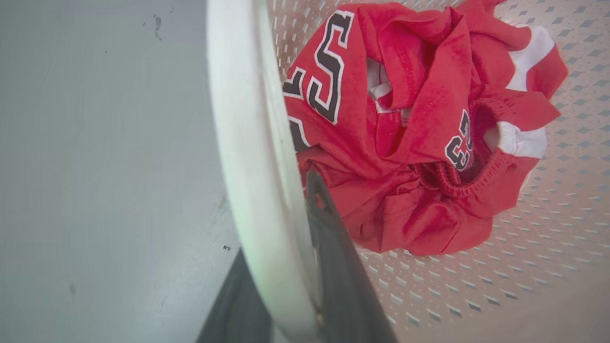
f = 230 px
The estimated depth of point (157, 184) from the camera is forty-one centimetres.
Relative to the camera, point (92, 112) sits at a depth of forty-one centimetres.
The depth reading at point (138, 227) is forty centimetres.
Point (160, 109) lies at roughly forty-two centimetres from the camera.
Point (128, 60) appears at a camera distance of forty-two centimetres.
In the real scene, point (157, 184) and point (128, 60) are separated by twenty-four centimetres, point to point.
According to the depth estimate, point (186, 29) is forty-four centimetres from the camera.
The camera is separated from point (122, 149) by forty-one centimetres.
